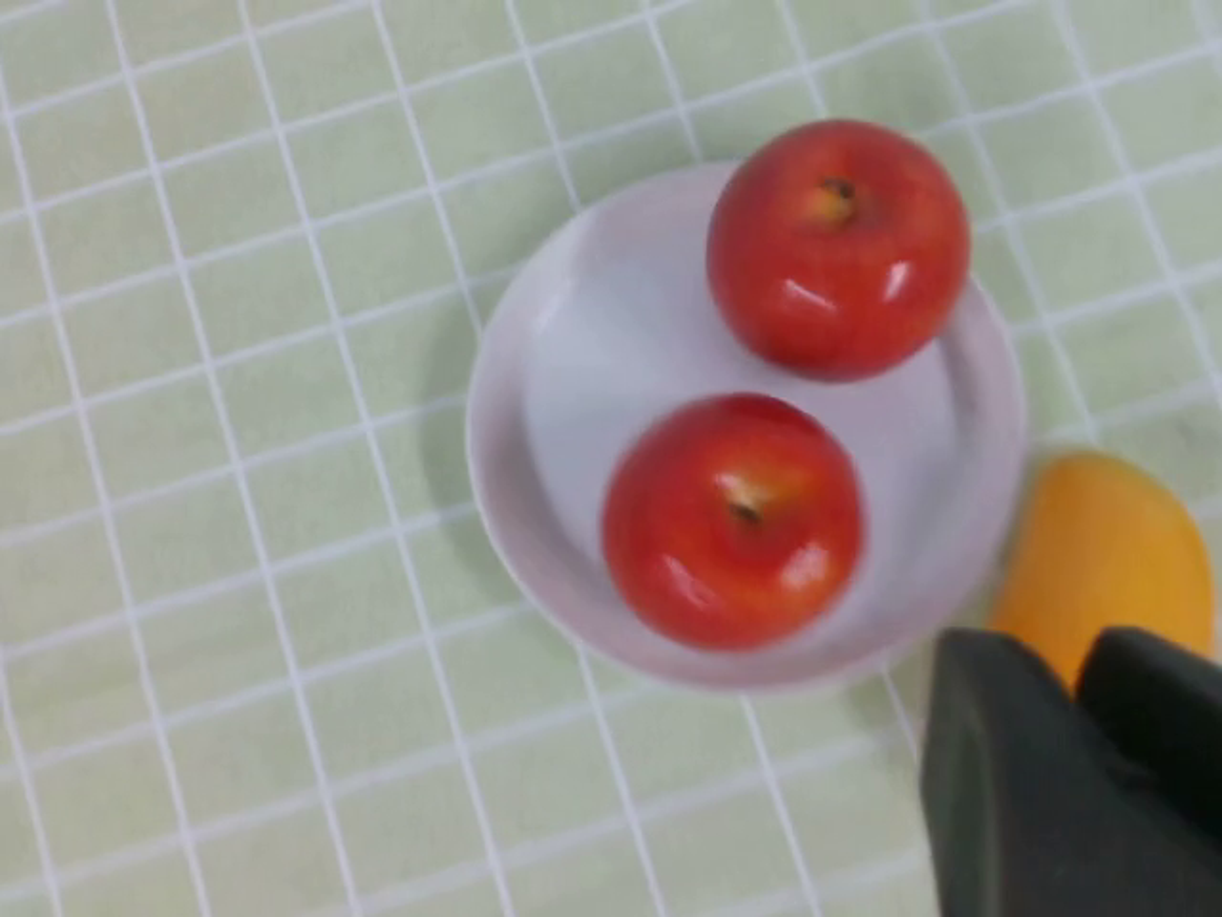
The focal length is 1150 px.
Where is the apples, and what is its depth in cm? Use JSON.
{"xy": [732, 518], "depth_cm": 33.1}
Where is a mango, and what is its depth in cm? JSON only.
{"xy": [1098, 554], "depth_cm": 33.9}
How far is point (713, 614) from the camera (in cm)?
33.3
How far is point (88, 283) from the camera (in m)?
0.427
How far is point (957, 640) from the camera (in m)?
0.108
